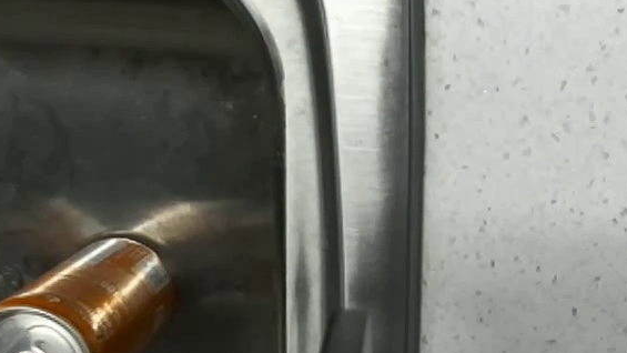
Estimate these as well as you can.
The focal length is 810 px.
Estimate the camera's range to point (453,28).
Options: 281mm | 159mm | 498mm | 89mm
281mm
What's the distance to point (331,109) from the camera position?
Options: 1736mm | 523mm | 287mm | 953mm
287mm
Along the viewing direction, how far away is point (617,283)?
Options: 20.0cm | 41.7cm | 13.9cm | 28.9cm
28.9cm
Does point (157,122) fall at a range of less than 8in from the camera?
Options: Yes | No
No
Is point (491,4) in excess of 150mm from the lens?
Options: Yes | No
Yes
